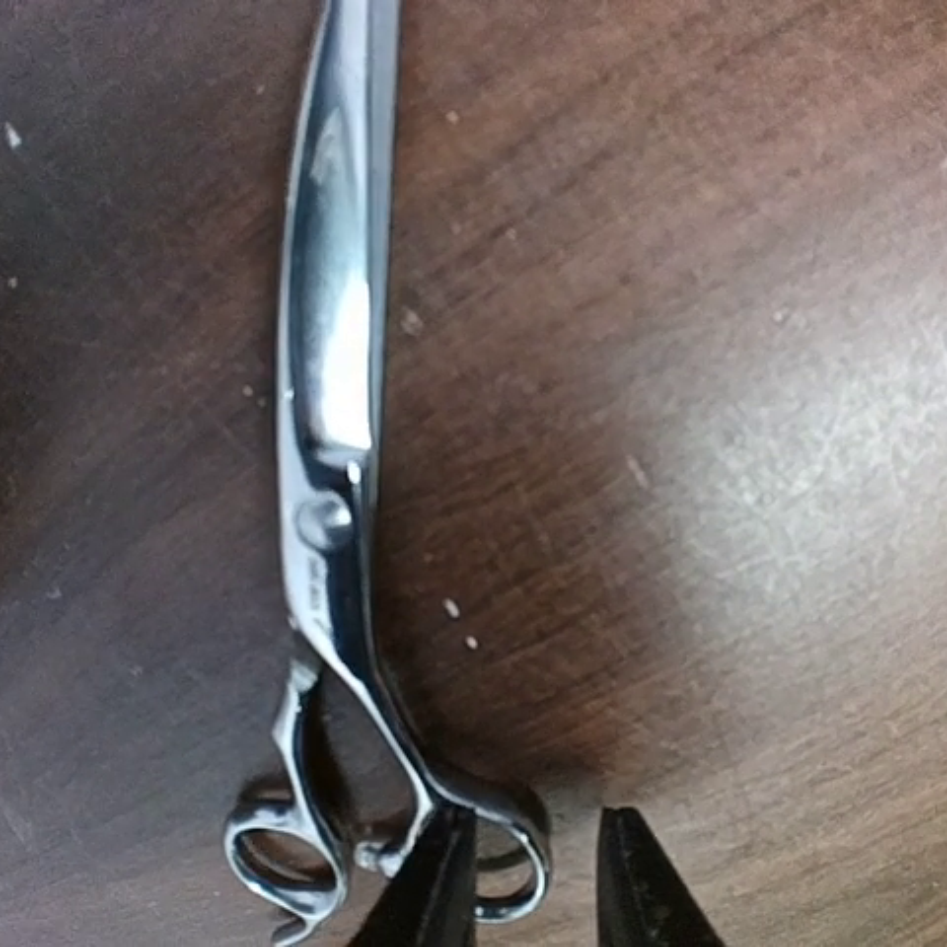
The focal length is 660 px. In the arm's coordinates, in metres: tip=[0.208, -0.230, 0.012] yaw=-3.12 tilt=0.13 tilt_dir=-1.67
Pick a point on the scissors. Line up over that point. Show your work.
Scissors: pixel (336, 261)
Spot straight below the gripper: (536, 814)
Gap right in the picture: about -0.023 m
Gap up in the picture: about 0.083 m
Picture right, in the arm's axes = (cos(yaw), sin(yaw)) = (cos(-3.12), sin(-3.12)) = (-1.000, -0.022)
Picture up, in the arm's axes = (-sin(yaw), cos(yaw)) = (0.022, -1.000)
Move = gap right * picture right + gap up * picture up = -0.023 * (-1.000, -0.022) + 0.083 * (0.022, -1.000) = (0.025, -0.082) m
Target = tip + move = (0.208, -0.230) + (0.025, -0.082) = (0.233, -0.312) m
Length of the move = sqrt(0.025^2 + (-0.082)^2) = 0.086 m
Lined up to begin with (within 0.02 m)? 0.086 >= 0.02, so no
